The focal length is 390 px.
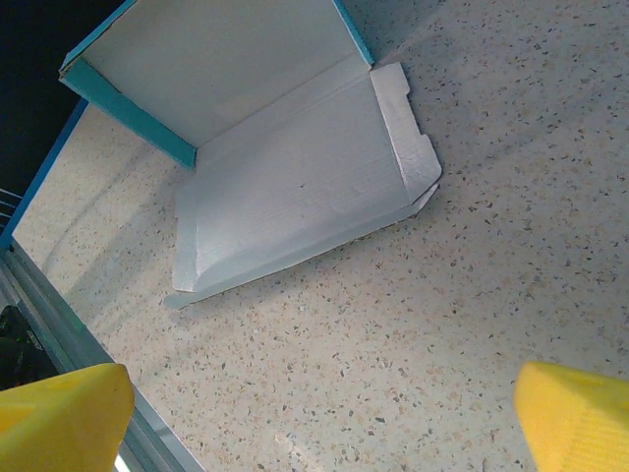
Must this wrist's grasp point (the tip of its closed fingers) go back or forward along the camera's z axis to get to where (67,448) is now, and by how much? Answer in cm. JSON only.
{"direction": "back", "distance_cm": 2.1}

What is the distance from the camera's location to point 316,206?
0.29m

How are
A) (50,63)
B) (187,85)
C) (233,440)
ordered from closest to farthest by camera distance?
(233,440), (187,85), (50,63)

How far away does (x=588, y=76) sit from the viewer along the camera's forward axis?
216 millimetres

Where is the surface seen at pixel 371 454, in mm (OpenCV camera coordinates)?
(30, 117, 208)

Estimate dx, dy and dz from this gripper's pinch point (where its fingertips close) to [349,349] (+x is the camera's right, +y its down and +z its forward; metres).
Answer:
(0.019, 0.032, 0.142)

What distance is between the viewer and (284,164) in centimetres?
32.0

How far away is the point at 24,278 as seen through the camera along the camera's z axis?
1.674 feet

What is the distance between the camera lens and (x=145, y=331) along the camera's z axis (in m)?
0.34

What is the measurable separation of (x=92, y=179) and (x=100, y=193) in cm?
4.1

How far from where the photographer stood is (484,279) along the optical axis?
8.19 inches

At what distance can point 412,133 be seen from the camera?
26.2 cm

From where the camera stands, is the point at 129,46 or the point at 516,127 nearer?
the point at 516,127

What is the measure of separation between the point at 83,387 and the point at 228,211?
0.27m

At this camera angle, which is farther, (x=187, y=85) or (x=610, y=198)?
(x=187, y=85)

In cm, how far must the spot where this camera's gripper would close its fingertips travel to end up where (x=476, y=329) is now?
13.7

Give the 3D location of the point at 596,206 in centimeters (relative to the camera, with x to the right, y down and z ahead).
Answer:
(14.1, -1.7, 19.2)

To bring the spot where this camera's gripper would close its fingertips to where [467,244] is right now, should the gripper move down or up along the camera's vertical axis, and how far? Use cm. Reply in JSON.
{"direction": "up", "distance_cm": 3.2}

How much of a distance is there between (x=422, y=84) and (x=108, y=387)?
26.9cm

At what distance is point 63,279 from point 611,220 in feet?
1.70

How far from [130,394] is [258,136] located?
0.29 metres

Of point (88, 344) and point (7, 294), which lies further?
point (7, 294)

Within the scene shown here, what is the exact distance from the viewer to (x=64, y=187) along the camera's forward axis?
0.54m

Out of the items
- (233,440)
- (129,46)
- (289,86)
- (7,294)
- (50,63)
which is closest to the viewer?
(233,440)

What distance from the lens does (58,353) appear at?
405mm

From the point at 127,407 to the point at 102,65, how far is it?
0.948 feet

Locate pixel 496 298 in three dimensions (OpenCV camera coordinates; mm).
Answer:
(95, 31, 202)
